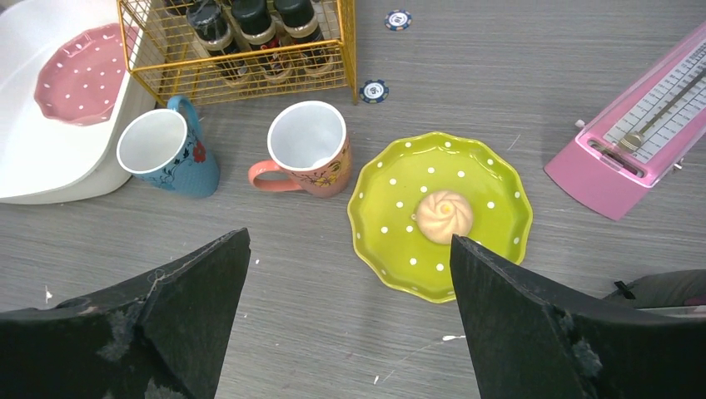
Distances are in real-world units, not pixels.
**Estimate the distance that separates pixel (249,347) and pixel (671,19). Answer in a sentence.**
The 3D distance between pixel (249,347) and pixel (671,19) comes to 66.8 centimeters.

**Compute the depth of pixel (194,278) in camera coordinates. Answer in a sentence.**
Measured from the camera, pixel (194,278) is 10.0 centimeters away.

**Pixel (671,19) and pixel (62,63): which one is nearer to the camera? Answer in a sentence.**
Between pixel (671,19) and pixel (62,63), the one more in the foreground is pixel (671,19).

**how much further back is pixel (262,140) compared to pixel (249,347)
Answer in a sentence.**
Relative to the camera, pixel (262,140) is deeper than pixel (249,347) by 10.2 centimeters.

**From where this photo was taken, how far away is pixel (550,299)? Answer in a sentence.**
From where the picture was taken, pixel (550,299) is about 8.0 centimeters away.

**please estimate depth for pixel (548,351)
Answer in a sentence.**
The scene depth at pixel (548,351) is 7.5 centimeters.

**Report the point-to-point distance between pixel (194,278) and pixel (550,299). Answer in a sentence.**
Measured in 3D, the distance from pixel (194,278) to pixel (550,299) is 9.1 centimeters.

